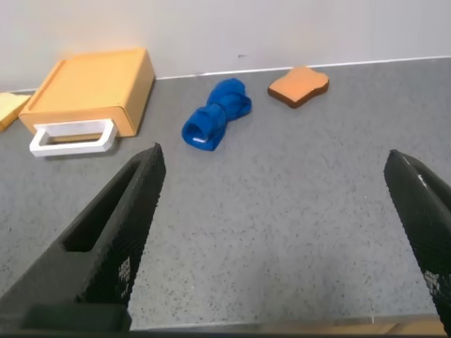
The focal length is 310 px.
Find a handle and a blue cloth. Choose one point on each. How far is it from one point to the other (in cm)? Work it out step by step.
Handle: at (96, 126), depth ≈ 56.6 cm
Blue cloth: at (227, 107), depth ≈ 58.7 cm
Difference in the image plane ≈ 24.7 cm
Depth difference = 58.7 − 56.6 = 2.1 cm
Distance = √(difference in the image plane² + depth difference²) = √(24.7² + 2.1²) = 24.8 cm
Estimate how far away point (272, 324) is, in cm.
36.5
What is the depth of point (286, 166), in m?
0.527
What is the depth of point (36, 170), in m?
0.564
